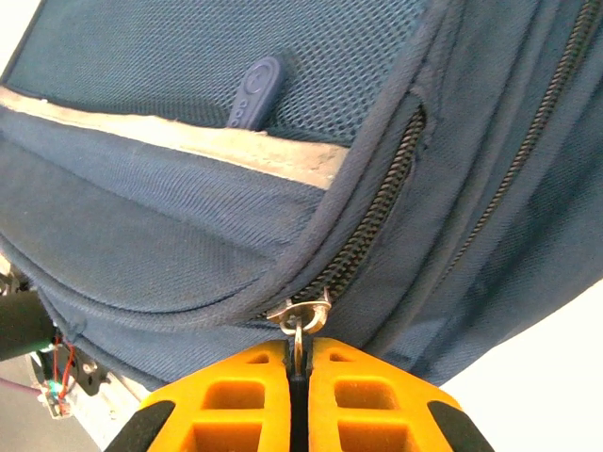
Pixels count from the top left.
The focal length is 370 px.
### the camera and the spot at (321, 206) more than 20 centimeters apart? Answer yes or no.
no

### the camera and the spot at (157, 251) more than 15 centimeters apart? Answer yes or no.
no

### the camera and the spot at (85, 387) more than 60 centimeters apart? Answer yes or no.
no

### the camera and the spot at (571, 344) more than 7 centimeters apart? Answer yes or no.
yes

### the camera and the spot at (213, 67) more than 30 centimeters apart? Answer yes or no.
no

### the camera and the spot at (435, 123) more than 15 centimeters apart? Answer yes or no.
no

